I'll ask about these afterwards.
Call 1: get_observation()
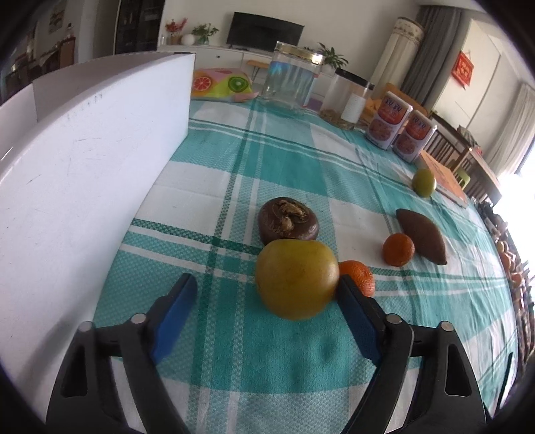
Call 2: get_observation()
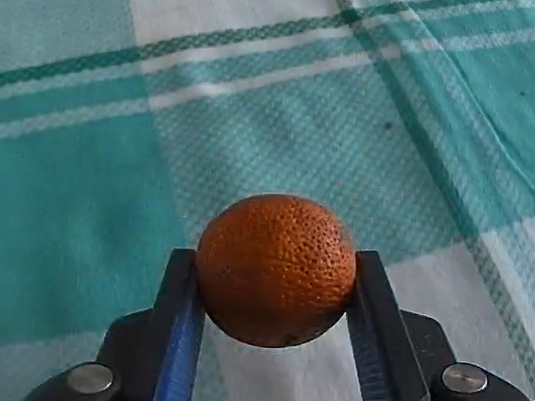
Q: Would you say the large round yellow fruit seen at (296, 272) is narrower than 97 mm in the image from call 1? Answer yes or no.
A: Yes.
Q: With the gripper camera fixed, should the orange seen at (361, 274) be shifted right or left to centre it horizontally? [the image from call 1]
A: left
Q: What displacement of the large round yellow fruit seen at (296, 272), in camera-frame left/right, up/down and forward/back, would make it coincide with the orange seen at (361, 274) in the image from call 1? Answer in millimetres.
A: 49 to the right, 12 down and 28 forward
